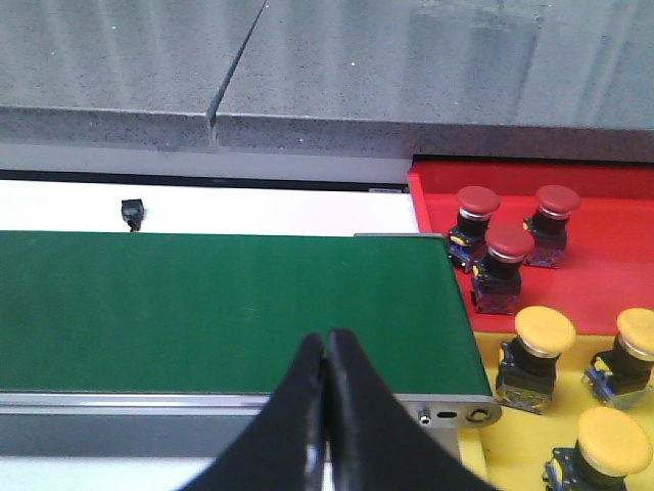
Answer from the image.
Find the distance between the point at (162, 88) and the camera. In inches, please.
The camera is 23 inches from the point at (162, 88).
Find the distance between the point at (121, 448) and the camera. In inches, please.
The camera is 13 inches from the point at (121, 448).
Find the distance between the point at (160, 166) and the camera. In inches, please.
The camera is 23 inches from the point at (160, 166).
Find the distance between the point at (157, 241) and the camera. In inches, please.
The camera is 16 inches from the point at (157, 241).
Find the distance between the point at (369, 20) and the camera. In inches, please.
The camera is 32 inches from the point at (369, 20).
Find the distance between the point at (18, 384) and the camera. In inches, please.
The camera is 12 inches from the point at (18, 384).
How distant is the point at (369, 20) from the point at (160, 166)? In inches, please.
17 inches or so.
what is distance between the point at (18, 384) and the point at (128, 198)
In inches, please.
Best guess: 12 inches.
